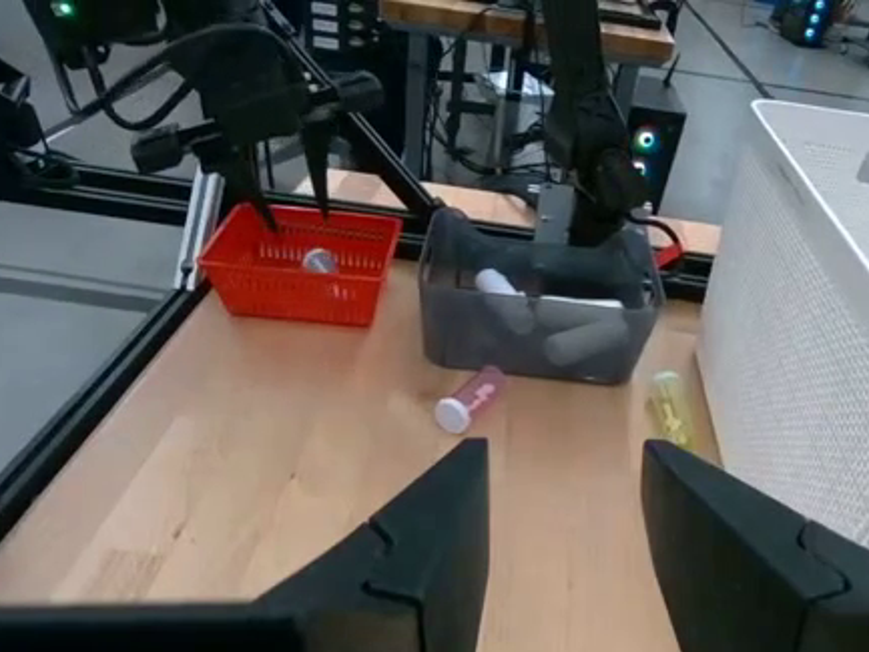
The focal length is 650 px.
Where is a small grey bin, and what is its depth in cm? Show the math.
Position in the image: (530, 334)
Opposite edges: (420, 285), (657, 310)
Apparent size = sqrt((657 - 420)^2 + (310 - 285)^2) = 238 px
Actual size: about 17.5 cm
Depth = focal length * actual size / apparent size = 650 * 17.5 / 238 = 47.8 cm
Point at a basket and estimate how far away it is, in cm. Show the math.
Position in the image: (249, 287)
Opposite edges: (204, 254), (385, 273)
Apparent size = sqrt((385 - 204)^2 + (273 - 254)^2) = 182 px
Actual size: about 15.2 cm
Depth = focal length * actual size / apparent size = 650 * 15.2 / 182 = 54.3 cm
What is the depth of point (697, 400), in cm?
53.5
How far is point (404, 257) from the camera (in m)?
0.645
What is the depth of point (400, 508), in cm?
7.8
